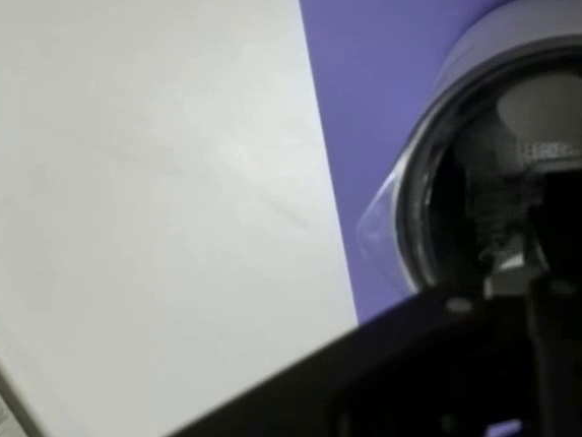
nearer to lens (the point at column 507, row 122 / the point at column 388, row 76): the point at column 507, row 122
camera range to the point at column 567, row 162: 0.17 m
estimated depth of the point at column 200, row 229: 0.30 m
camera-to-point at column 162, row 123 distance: 0.29 m
